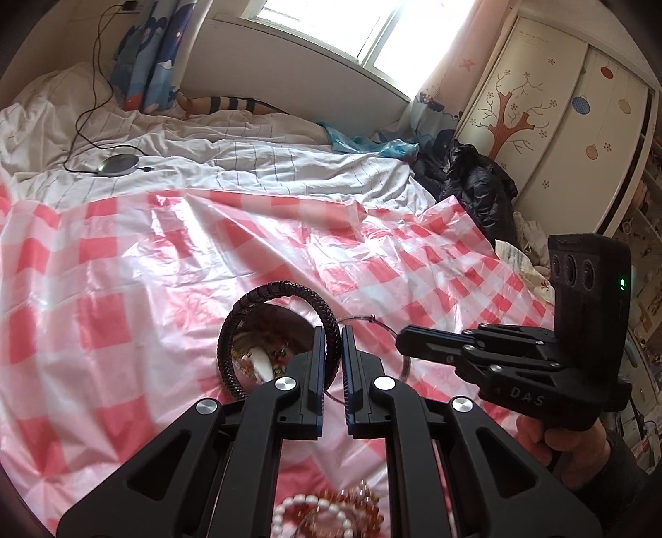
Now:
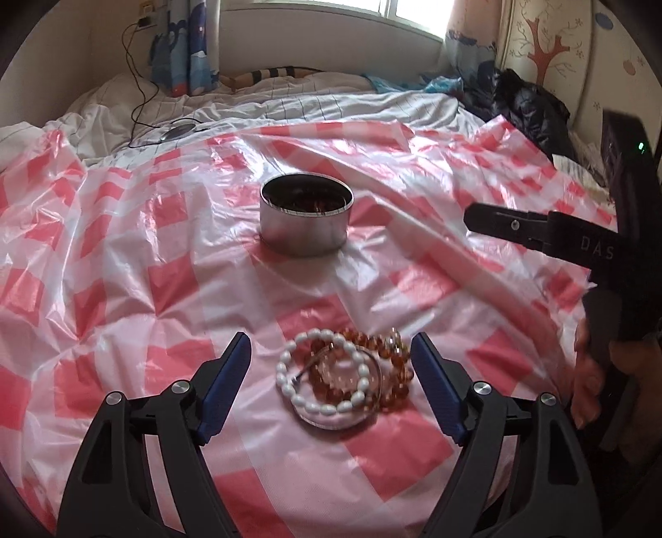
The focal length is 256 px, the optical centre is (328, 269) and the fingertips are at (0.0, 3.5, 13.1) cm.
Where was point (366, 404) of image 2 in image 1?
out of view
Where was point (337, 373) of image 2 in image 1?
[325, 526]
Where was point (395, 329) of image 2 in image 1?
[363, 481]
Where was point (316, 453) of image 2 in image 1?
out of view
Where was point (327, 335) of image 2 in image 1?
[312, 501]
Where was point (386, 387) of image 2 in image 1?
[361, 527]
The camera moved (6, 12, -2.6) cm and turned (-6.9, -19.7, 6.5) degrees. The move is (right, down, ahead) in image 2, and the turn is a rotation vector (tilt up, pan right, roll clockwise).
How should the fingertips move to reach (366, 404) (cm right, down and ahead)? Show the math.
In image 1: out of view, so can't triangulate
Depth by eye ~ 14.8 cm
Right of the camera ~ 2.5 cm
Down from the camera ~ 8.8 cm
From the fingertips = (right, down, depth) - fingertips = (2.5, 8.8, 14.8) - (0.0, 3.5, 13.1) = (2.5, 5.3, 1.7) cm
Between the fingers? no
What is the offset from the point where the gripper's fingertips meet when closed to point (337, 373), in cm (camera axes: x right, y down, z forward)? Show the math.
In image 1: (325, 526)
Lens distortion: too large to triangulate
Depth by eye ~ 16.7 cm
Right of the camera ~ 0.6 cm
Down from the camera ~ 7.2 cm
From the fingertips = (right, down, depth) - fingertips = (0.6, 7.2, 16.7) - (0.0, 3.5, 13.1) = (0.6, 3.7, 3.6) cm
Between the fingers? no
